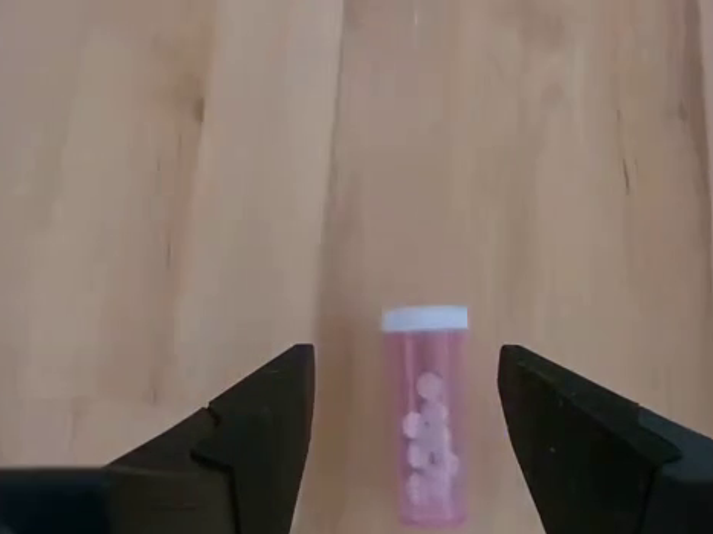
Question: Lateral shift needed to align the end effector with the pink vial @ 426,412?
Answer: Lining my fingers up with the pink vial @ 426,412 takes a sideways move of 0.8 centimeters to the right.

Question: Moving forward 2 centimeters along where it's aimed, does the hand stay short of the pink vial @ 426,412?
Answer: Yes.

